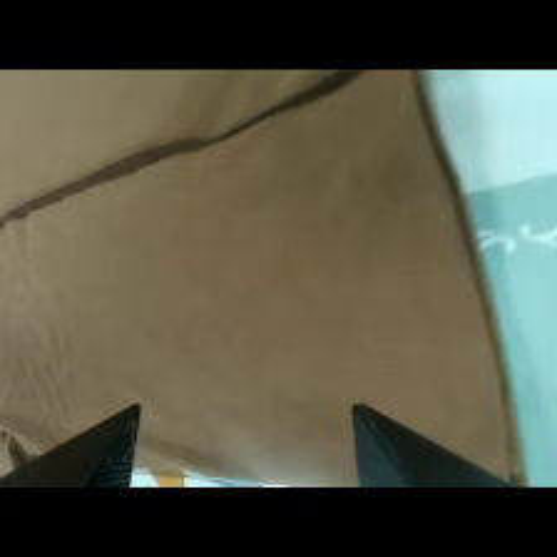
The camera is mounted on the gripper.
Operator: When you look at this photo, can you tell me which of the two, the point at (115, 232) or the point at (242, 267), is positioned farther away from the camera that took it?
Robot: The point at (115, 232) is more distant.
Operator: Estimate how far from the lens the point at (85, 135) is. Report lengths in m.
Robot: The depth is 0.340 meters.
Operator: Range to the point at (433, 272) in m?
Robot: Roughly 0.222 meters from the viewpoint.
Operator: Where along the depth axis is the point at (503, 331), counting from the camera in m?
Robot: Approximately 0.211 meters.
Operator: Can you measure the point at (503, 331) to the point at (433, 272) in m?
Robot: The distance is about 0.033 meters.
